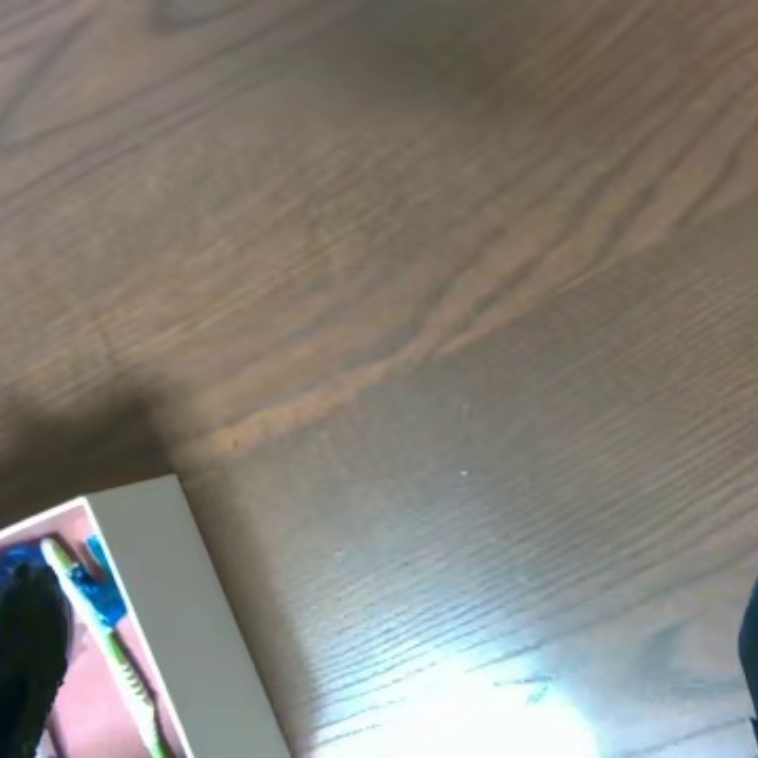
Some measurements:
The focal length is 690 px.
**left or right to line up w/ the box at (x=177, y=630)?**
left

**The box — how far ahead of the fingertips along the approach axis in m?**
0.177

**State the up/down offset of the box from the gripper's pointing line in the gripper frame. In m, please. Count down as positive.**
+0.179

